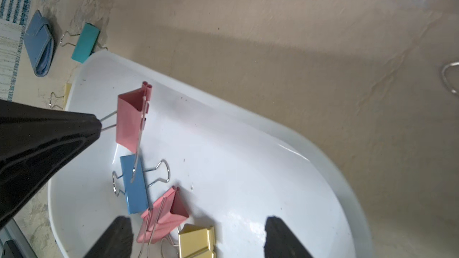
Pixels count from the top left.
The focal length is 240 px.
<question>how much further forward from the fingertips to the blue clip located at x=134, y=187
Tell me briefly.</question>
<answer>About 4.3 in along the axis.</answer>
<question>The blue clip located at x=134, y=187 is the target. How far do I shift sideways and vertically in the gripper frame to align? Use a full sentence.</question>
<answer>Move the gripper 2.4 in to the left and 3.6 in down.</answer>
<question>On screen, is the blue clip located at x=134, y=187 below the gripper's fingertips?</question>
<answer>No.</answer>
